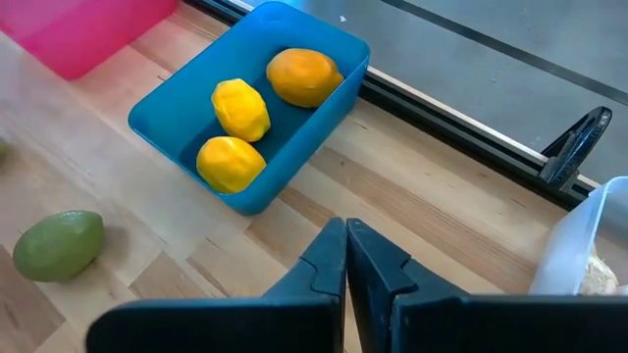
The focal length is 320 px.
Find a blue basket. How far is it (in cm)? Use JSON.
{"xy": [173, 119], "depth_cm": 28.6}
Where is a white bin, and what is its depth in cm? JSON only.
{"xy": [594, 224], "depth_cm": 21.0}
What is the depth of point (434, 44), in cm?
160.4
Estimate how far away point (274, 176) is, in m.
0.249
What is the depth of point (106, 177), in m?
0.302
